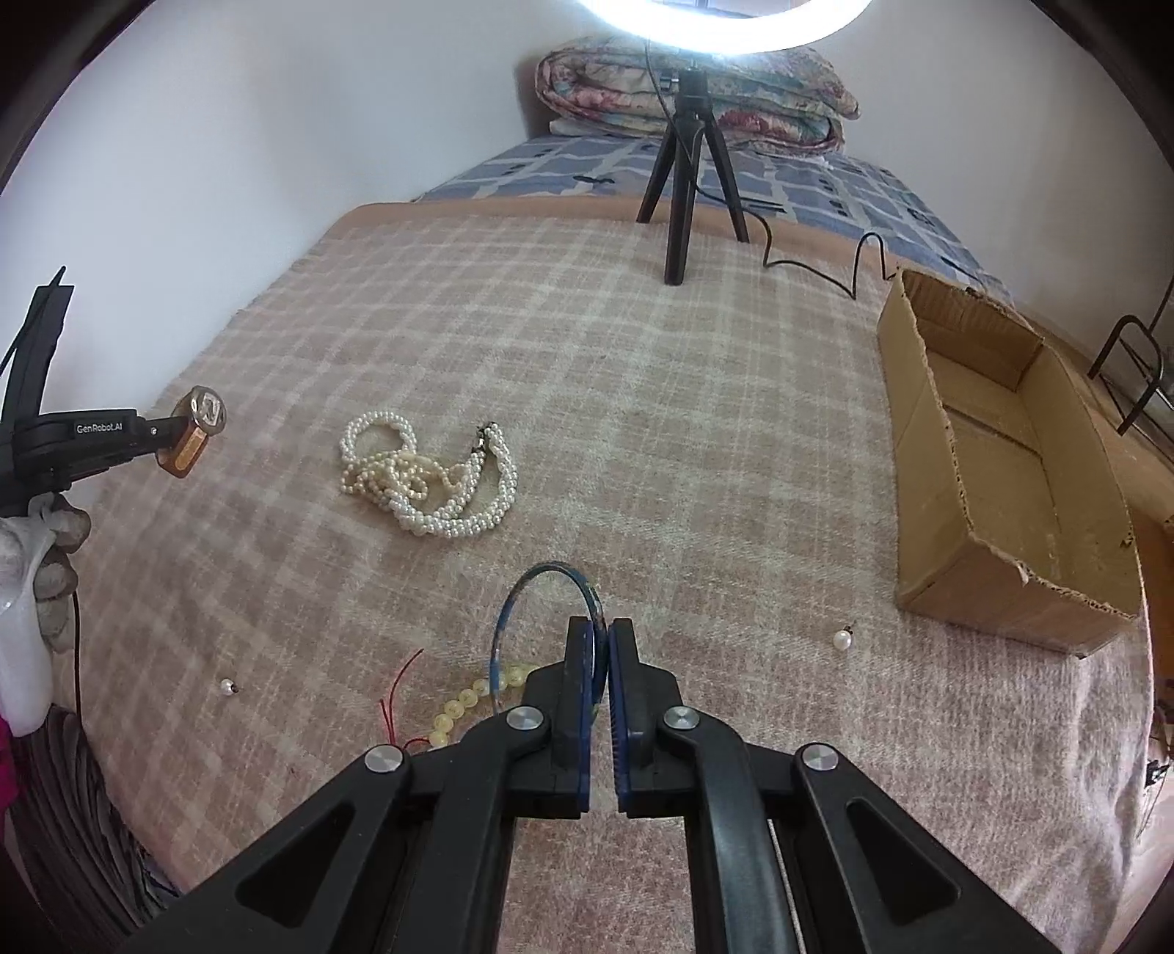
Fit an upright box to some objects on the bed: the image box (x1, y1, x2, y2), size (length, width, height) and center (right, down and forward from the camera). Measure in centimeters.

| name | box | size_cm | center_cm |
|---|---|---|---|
| white pearl necklace | [340, 410, 517, 539] | [10.4, 6.6, 1.5] | [-8.9, 0.0, 22.3] |

